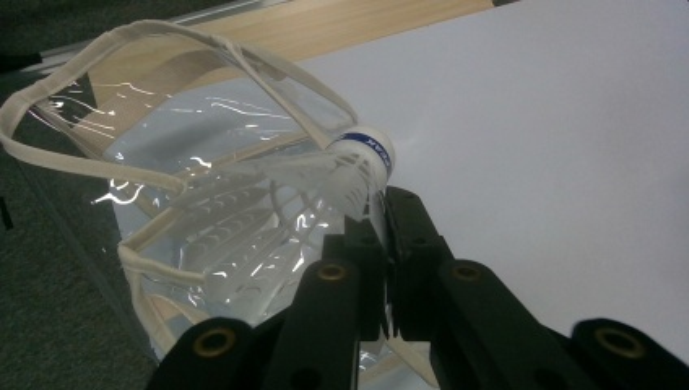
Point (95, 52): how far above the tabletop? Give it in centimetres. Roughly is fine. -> ~13cm.
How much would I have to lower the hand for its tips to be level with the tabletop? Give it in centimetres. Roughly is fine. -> ~25cm.
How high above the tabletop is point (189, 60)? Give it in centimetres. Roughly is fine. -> ~11cm.
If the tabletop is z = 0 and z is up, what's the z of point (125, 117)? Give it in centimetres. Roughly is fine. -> ~9cm.
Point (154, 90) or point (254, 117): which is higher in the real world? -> Point (154, 90).
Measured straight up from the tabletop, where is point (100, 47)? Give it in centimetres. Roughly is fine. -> ~13cm.
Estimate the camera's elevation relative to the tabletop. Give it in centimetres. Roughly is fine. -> ~36cm.
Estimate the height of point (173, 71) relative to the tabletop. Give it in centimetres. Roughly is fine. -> ~10cm.
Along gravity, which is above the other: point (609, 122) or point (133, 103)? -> Point (133, 103).
